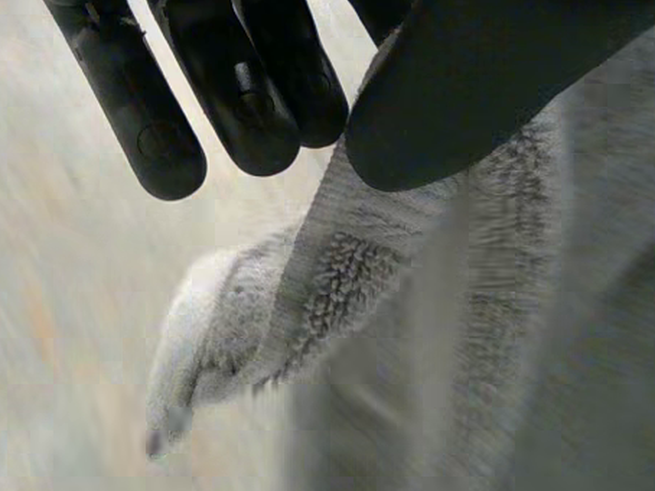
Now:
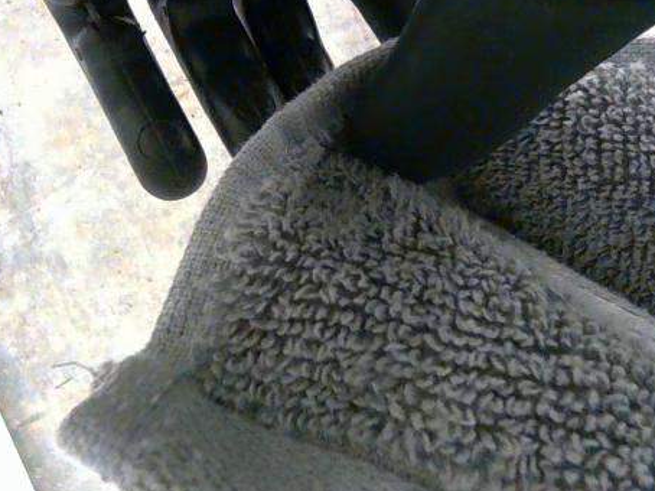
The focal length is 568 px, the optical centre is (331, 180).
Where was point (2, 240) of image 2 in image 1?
out of view
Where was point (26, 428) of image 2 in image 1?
out of view
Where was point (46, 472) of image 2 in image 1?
out of view
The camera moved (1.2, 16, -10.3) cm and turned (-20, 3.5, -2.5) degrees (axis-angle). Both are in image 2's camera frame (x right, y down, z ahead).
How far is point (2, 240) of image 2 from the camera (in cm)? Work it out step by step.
Match in image 1: out of view, so can't triangulate
Depth ≈ 63.6 cm
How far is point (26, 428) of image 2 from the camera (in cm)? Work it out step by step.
Match in image 1: out of view, so can't triangulate
Depth ≈ 61.8 cm
